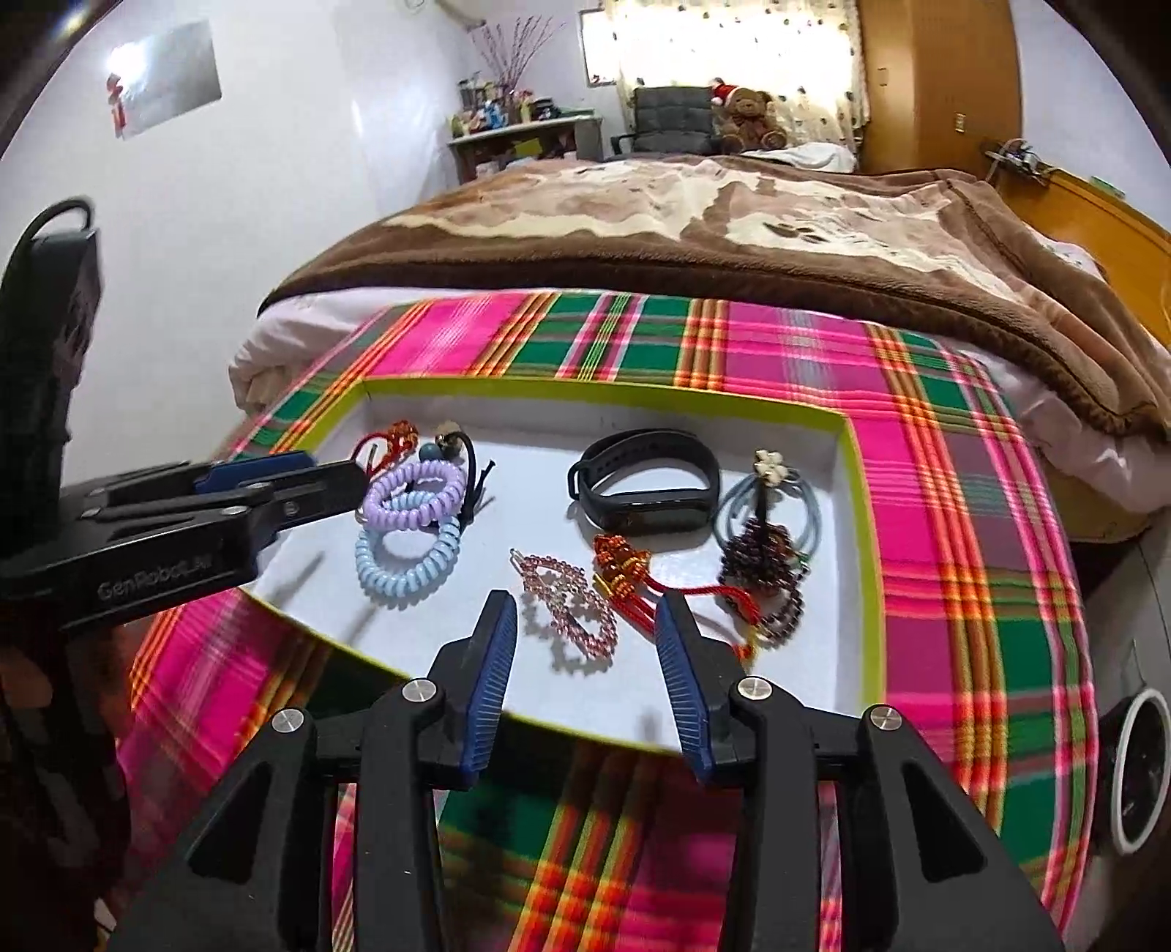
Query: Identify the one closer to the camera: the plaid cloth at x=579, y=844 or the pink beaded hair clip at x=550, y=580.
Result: The plaid cloth.
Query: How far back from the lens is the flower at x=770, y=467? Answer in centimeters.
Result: 18.6 cm.
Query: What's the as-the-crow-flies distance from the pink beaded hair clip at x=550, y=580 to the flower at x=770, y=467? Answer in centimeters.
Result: 10.6 cm.
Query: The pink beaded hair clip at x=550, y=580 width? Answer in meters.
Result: 0.018 m.
